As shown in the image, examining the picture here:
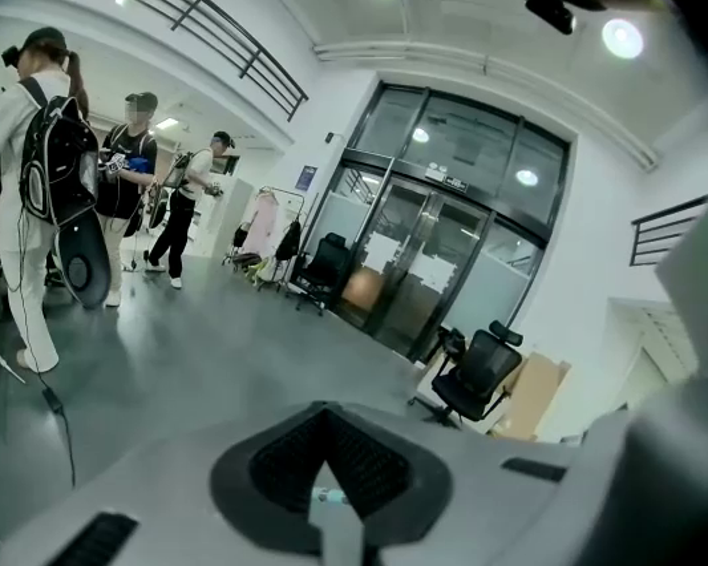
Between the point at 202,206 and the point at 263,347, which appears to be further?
the point at 202,206

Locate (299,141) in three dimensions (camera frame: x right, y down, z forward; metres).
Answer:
(-0.839, -2.391, 2.948)

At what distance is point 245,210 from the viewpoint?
3219mm

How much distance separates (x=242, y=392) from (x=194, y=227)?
4092 millimetres

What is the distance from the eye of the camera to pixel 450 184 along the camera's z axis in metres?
2.642

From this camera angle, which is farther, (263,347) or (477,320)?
(477,320)

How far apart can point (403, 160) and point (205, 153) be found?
266.8 cm

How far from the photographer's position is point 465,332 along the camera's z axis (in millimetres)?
2700

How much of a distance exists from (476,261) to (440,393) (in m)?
1.981

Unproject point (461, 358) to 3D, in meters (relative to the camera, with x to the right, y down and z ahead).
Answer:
(1.089, 0.721, 1.820)

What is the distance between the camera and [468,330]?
8.823 ft

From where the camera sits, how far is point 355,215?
122.84 inches

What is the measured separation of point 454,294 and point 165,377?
10.434 feet

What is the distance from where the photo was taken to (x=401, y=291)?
2.937 m

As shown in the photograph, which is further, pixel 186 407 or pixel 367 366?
pixel 367 366

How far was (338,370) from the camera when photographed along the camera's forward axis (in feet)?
5.840

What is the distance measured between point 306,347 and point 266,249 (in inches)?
75.39

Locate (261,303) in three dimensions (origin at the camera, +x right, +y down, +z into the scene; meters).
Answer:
(-1.152, 0.244, 2.308)

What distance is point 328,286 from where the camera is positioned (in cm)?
304.2

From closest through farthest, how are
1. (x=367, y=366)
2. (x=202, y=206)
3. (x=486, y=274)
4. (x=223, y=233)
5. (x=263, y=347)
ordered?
(x=263, y=347)
(x=367, y=366)
(x=486, y=274)
(x=223, y=233)
(x=202, y=206)

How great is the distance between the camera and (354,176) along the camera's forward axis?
3113 mm

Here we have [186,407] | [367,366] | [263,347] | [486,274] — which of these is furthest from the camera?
[486,274]

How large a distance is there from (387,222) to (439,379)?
2.234m
